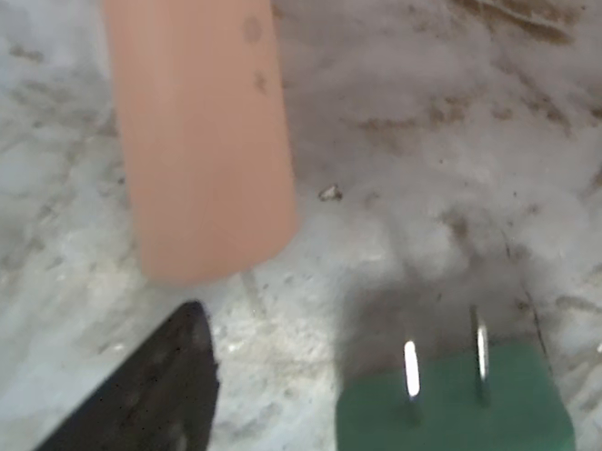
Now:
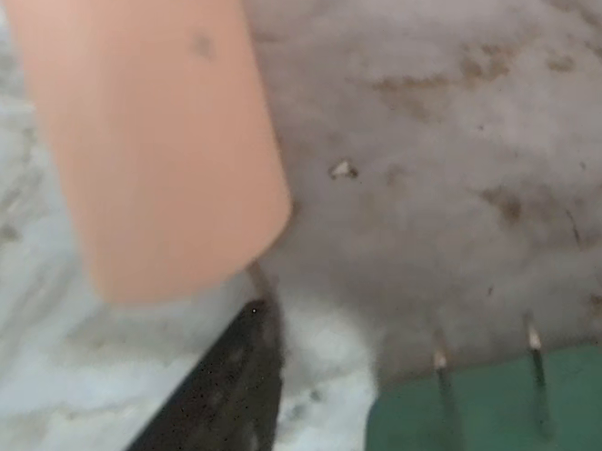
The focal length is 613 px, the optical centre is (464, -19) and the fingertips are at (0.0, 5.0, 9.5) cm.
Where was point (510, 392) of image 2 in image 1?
[457, 375]
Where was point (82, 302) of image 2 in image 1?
[92, 309]
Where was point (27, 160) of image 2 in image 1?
[64, 179]
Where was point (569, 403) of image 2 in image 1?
[502, 381]
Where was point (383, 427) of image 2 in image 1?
[353, 412]
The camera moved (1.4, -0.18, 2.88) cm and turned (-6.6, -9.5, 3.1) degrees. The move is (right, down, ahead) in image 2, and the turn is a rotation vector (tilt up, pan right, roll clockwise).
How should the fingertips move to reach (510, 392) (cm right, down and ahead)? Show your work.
In image 1: (457, 375)
Lens distortion: small
Corrected for the turn = (457, 375) rotated by (6.6, 9.5, -3.1) degrees = (575, 283)
Shift in y = 283 − 392 = -109 px
Pixels from centre = 283 − (-19) = 302 px
Depth = (focal length × move down − pixels from centre × move ahead) ÷ shift = (613 × (-0.18) − 302 × 2.88) ÷ (-109) = (-110.34 − 869.76) ÷ (-109) = -980.1 ÷ (-109) = 9.0 cm
Right of the camera ≈ 0.7 cm
Down from the camera ≈ 5.6 cm
From the fingertips = (right, down, depth) − fingertips = (0.7, 5.6, 9.0) − (0.0, 5.0, 9.5) = (0.7, 0.6, -0.5) cm
Between the fingers? yes
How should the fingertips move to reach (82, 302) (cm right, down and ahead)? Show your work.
In image 1: (92, 309)
Lens distortion: small
Corrected for the turn = (92, 309) rotated by (6.6, 9.5, -3.1) degrees = (248, 217)
Shift in x = 248 − 82 = 166 px
Pixels from centre = 248 − 464 = -216 px
Depth = (focal length × move right − pixels from centre × move ahead) ÷ shift = (613 × 1.4 − (-216) × 2.88) ÷ 166 = (858.2 − (-622.08)) ÷ 166 = 1480.28 ÷ 166 = 8.9 cm
Right of the camera ≈ -5.6 cm
Down from the camera ≈ 4.4 cm
From the fingertips = (right, down, depth) − fingertips = (-5.6, 4.4, 8.9) − (0.0, 5.0, 9.5) = (-5.6, -0.6, -0.6) cm
Between the fingers? no
